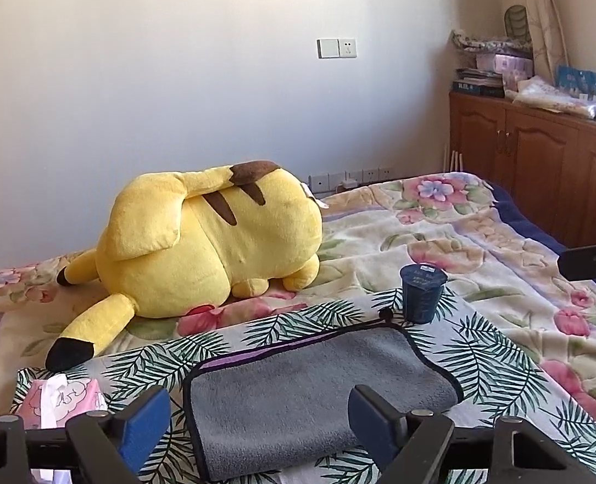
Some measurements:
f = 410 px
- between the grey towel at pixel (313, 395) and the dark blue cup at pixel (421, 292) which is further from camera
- the dark blue cup
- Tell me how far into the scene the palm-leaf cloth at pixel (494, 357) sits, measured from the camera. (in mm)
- 474 mm
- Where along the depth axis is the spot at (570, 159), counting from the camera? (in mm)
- 1203 mm
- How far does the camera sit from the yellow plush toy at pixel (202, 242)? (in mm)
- 617 mm
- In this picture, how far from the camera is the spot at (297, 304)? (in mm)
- 638 mm
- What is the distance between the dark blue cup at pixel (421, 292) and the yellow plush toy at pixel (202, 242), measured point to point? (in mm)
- 329 mm
